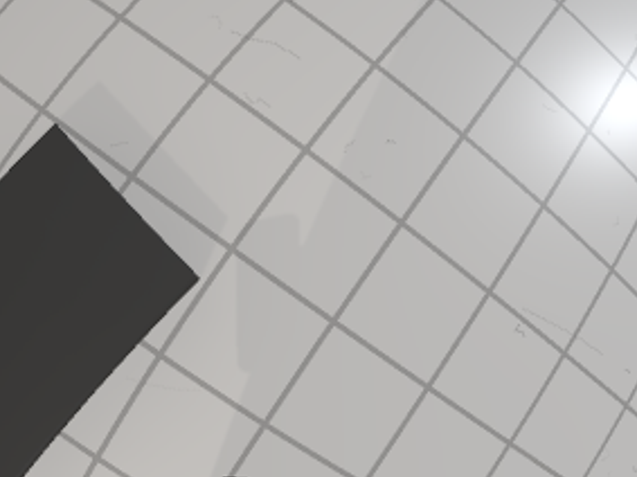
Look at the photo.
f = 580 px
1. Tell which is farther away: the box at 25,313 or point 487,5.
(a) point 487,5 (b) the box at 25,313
a
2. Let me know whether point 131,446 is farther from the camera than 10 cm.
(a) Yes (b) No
a
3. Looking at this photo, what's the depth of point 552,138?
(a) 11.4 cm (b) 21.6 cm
b
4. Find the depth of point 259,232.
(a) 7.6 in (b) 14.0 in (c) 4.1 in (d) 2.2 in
a
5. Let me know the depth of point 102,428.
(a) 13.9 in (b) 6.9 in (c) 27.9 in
b
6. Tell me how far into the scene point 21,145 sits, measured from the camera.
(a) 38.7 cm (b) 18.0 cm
b
